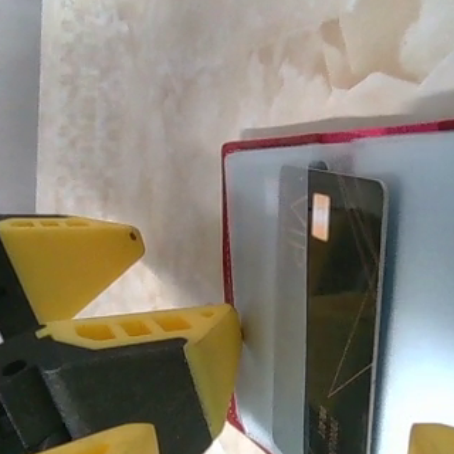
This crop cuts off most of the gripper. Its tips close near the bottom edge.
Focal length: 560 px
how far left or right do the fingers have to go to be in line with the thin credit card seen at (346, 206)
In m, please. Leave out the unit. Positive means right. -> +0.016
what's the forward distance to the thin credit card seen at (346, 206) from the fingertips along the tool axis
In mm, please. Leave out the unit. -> 61
